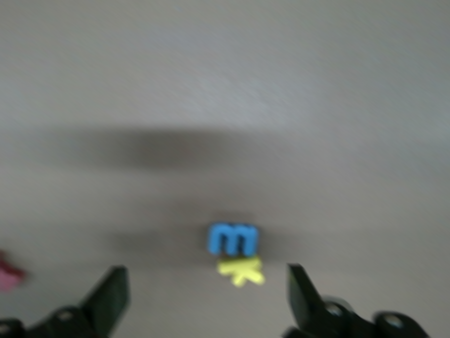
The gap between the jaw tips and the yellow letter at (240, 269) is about 6.0 cm.
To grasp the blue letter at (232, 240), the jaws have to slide right.
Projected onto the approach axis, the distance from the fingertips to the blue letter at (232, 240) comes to 4.9 cm.
